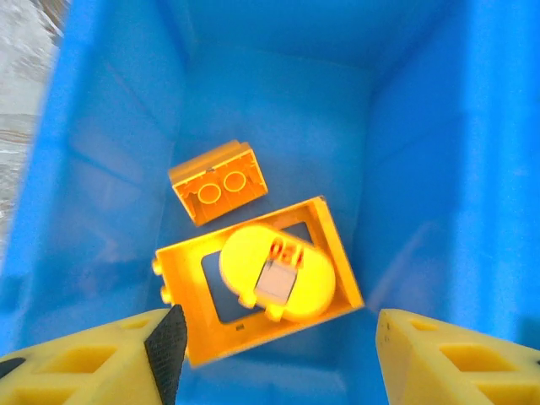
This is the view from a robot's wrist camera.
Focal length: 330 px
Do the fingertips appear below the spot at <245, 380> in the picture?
No.
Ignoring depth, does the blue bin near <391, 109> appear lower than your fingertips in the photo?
No.
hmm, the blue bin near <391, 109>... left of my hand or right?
Right.
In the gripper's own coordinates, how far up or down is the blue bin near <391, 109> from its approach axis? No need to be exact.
4 centimeters up.
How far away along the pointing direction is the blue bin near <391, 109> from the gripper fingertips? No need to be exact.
12 centimeters.
